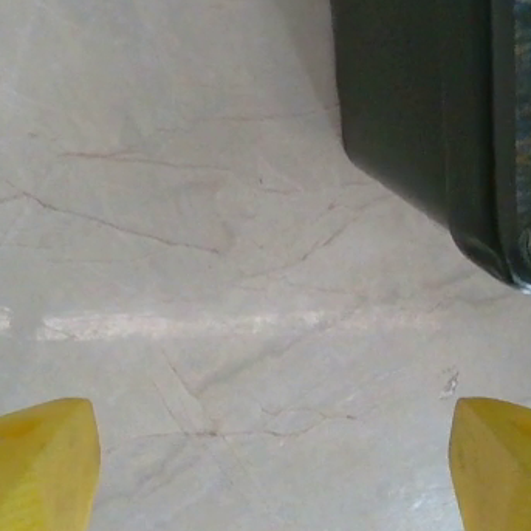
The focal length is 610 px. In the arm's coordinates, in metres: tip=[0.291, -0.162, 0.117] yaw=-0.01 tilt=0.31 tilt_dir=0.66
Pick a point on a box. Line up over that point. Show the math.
Box: at (434, 59)
Spot straight below the gripper: (191, 234)
Error right in the picture ~ 0.040 m
Error up in the picture ~ 0.053 m
Picture right, in the arm's axes = (cos(yaw), sin(yaw)) = (cos(-0.01), sin(-0.01)) = (1.000, -0.010)
Picture up, in the arm's axes = (-sin(yaw), cos(yaw)) = (0.010, 1.000)
Move = error right * picture right + error up * picture up = 0.040 * (1.000, -0.010) + 0.053 * (0.010, 1.000) = (0.041, 0.053) m
Goal = tip + move = (0.291, -0.162) + (0.041, 0.053) = (0.332, -0.109) m
Length of the move = sqrt(0.041**2 + 0.053**2) = 0.067 m
Lined up before moving (within 0.02 m)? 0.067 >= 0.02, so no
